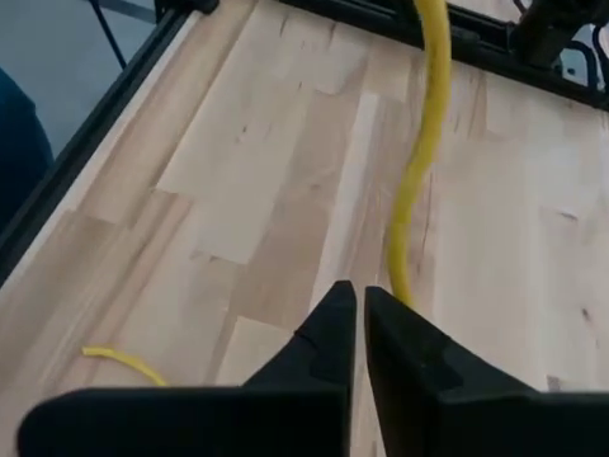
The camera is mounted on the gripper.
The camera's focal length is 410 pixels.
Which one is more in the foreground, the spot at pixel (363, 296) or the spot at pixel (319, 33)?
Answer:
The spot at pixel (363, 296).
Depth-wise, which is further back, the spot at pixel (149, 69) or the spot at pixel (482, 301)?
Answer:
The spot at pixel (149, 69).
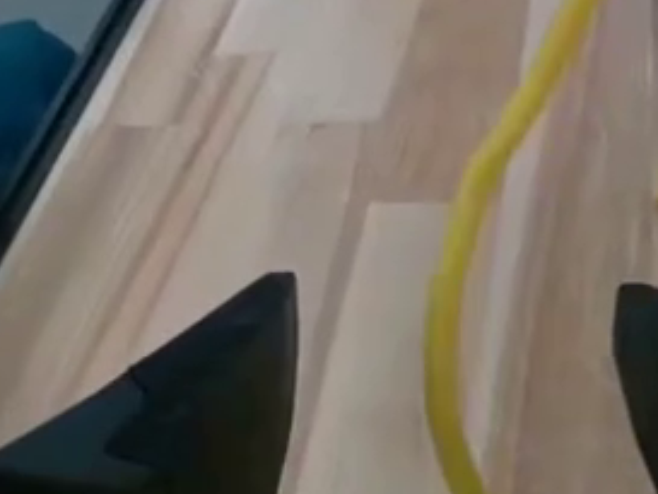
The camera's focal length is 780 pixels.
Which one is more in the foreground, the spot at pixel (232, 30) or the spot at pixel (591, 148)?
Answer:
The spot at pixel (591, 148).
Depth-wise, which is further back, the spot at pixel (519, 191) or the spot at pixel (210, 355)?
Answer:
The spot at pixel (519, 191).
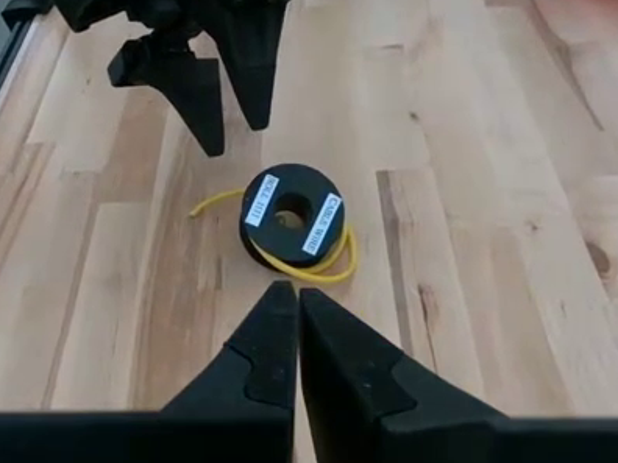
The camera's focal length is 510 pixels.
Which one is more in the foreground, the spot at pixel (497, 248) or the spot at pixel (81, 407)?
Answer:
The spot at pixel (81, 407).
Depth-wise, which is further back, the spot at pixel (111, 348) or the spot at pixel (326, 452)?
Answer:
The spot at pixel (111, 348).
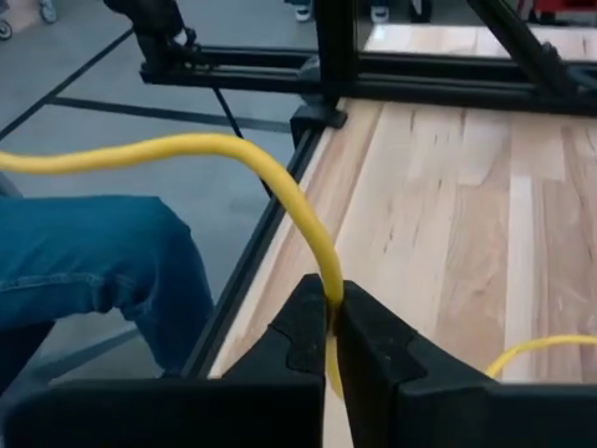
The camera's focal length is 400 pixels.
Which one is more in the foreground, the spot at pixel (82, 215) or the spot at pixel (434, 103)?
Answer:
The spot at pixel (434, 103).
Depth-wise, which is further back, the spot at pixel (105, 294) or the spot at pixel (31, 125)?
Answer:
The spot at pixel (31, 125).
